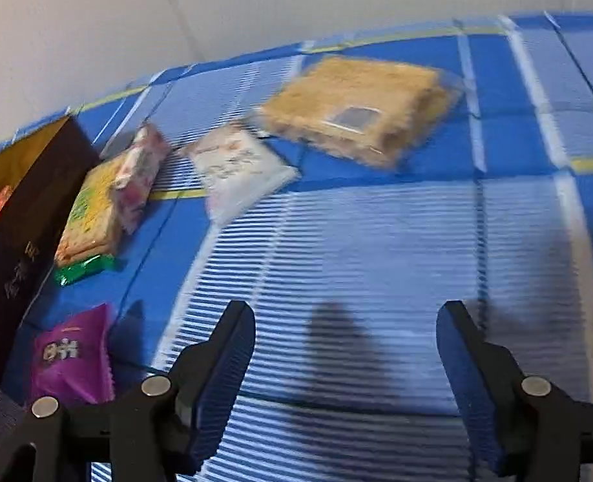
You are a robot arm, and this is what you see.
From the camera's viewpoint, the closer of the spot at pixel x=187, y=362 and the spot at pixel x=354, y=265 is the spot at pixel x=187, y=362.
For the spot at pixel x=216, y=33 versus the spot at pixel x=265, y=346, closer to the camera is the spot at pixel x=265, y=346.
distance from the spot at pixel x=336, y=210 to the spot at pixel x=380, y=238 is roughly 0.029 m
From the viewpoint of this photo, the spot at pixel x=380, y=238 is 0.166 m away.
